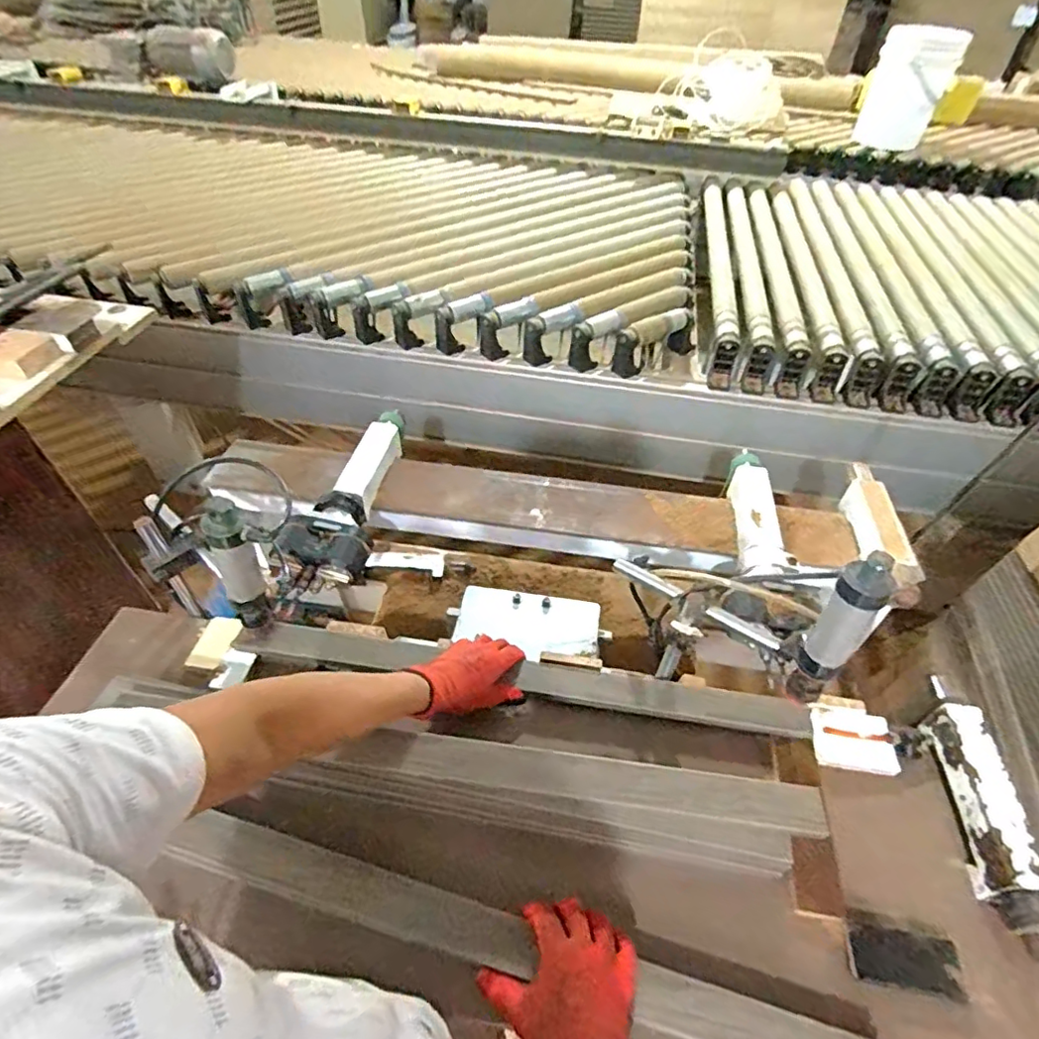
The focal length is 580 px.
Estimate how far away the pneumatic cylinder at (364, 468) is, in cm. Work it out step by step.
Edges: (403, 421), (336, 521)
Physical span ≈ 22.8 cm
Span in pixels = sqrt((403 - 336)^2 + (521 - 421)^2) = 120 px
Depth = focal length * physical span / span in pixels = 580 * 22.8 / 120 = 110.2 cm
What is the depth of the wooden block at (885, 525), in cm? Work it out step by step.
Edges: (853, 463), (910, 587)
Physical span ≈ 24.2 cm
Span in pixels = sqrt((910 - 853)^2 + (587 - 463)^2) = 136 px
Depth = focal length * physical span / span in pixels = 580 * 24.2 / 136 = 103.2 cm
